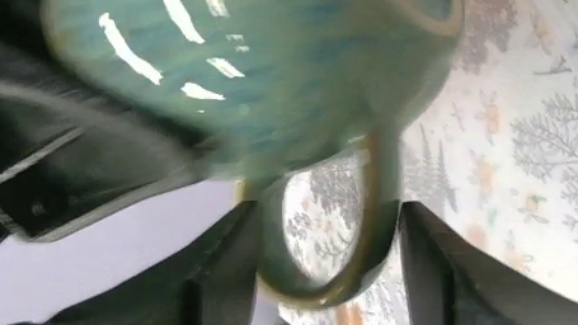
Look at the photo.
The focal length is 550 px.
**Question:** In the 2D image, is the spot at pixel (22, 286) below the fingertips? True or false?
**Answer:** True

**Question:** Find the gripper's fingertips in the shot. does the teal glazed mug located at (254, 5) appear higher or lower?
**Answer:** Higher

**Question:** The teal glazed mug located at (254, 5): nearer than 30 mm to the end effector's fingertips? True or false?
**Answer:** False

